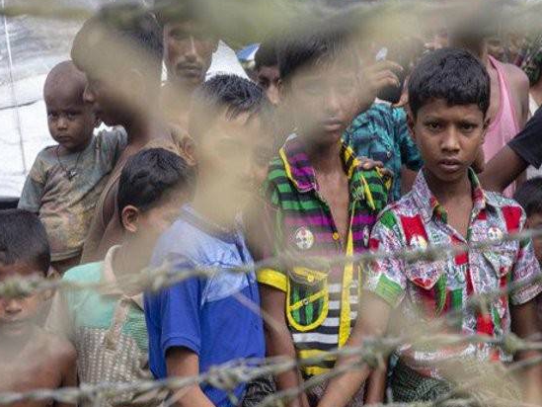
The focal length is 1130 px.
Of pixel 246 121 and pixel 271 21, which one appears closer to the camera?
pixel 271 21

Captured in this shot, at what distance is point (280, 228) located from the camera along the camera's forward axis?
242 cm

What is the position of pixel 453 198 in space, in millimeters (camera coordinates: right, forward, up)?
(395, 2455, 12)

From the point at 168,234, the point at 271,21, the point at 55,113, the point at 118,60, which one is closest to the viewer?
the point at 271,21

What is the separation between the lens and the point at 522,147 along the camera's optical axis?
9.60 ft

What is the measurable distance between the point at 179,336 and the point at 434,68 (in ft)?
2.78

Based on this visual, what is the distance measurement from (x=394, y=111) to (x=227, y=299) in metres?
0.90

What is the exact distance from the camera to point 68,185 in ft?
10.3

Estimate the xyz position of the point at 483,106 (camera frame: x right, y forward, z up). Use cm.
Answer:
(47, 249, 21)

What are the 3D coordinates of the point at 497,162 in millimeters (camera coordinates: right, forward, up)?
(582, 2924, 106)

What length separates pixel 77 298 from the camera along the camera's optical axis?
2563 millimetres

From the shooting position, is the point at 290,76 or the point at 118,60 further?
the point at 290,76

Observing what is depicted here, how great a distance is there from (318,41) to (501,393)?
0.79 m

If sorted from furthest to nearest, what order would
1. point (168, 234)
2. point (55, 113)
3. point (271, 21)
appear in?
point (55, 113) → point (168, 234) → point (271, 21)

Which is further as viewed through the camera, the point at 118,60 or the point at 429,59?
the point at 429,59

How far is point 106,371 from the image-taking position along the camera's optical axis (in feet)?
8.08

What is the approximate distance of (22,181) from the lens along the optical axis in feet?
15.2

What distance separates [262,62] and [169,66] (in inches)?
23.0

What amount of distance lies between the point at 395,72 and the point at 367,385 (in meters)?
0.89

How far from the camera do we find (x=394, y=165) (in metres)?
2.79

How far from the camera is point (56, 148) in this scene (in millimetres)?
3267

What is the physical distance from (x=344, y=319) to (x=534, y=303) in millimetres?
607

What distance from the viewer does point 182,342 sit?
2.10 metres
